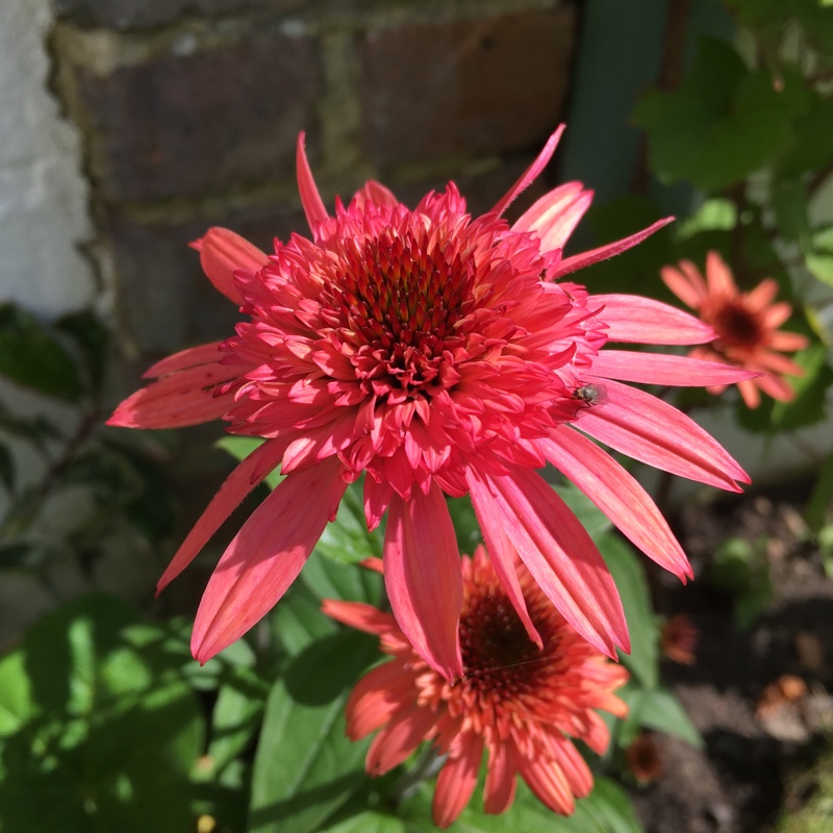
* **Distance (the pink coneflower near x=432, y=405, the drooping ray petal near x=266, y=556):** 1.4in.
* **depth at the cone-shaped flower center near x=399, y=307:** 7.6in.
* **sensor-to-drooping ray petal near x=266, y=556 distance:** 7.1in.
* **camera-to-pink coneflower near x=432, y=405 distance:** 7.3in.
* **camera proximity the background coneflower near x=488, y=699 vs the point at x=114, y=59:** The background coneflower near x=488, y=699.
